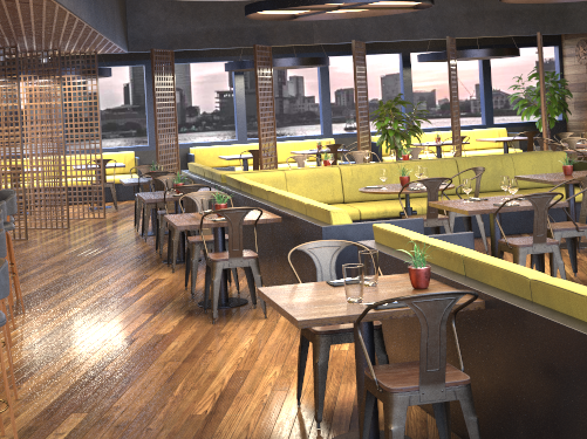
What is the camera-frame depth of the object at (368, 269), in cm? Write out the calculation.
Edges: (367, 248), (370, 286)
True size across the line of sight ≈ 19.9 cm
Apparent size = √((370 - 367)² + (286 - 248)²) = 38 px
Focal length ≈ 1040 px
Depth = focal length × true size / apparent size = 1040 × 19.9 / 38 = 544.6 cm
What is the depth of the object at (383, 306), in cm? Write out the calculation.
Edges: (362, 305), (406, 305)
True size across the line of sight ≈ 20.4 cm
Apparent size = 406 - 362 = 44 px
Depth = focal length × true size / apparent size = 1040 × 20.4 / 44 = 482.2 cm
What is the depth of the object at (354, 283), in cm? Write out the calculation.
Edges: (353, 263), (353, 303)
True size across the line of sight ≈ 19.2 cm
Apparent size = 303 - 263 = 40 px
Depth = focal length × true size / apparent size = 1040 × 19.2 / 40 = 499.2 cm
